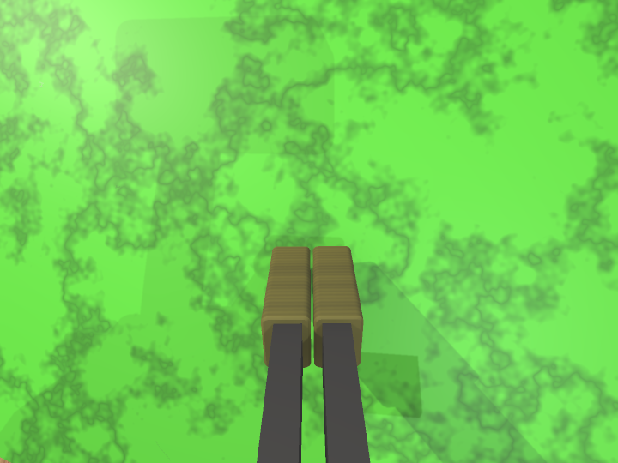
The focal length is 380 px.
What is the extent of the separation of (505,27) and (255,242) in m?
0.091

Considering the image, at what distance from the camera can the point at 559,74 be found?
102 mm

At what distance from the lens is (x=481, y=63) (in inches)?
4.11

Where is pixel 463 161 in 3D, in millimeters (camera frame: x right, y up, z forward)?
(42, 19, 105)

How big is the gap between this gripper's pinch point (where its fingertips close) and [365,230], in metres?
0.019

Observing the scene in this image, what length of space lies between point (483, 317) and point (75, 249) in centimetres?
12.4

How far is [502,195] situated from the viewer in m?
0.104

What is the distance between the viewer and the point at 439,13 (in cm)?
10.6

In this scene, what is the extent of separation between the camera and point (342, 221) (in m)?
0.110

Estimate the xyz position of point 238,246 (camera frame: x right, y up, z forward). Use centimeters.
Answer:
(-2.1, -0.4, 11.4)

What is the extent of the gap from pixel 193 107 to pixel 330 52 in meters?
0.044

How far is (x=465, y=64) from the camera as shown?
0.105m

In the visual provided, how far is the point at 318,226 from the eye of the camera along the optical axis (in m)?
0.111

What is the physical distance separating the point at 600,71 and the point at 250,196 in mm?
100

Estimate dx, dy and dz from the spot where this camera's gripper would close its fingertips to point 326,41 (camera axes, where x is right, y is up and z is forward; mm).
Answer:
(4, 65, 4)

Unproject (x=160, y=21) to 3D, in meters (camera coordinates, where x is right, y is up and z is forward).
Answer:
(-0.045, 0.065, 0.118)

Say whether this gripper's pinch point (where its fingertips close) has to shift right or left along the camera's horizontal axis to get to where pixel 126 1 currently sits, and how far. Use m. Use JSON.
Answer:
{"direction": "left", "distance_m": 0.057}

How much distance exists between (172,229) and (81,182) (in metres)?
0.034

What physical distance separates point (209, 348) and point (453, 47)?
0.111 metres

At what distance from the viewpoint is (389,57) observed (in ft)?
0.354

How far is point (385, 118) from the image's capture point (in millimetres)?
108
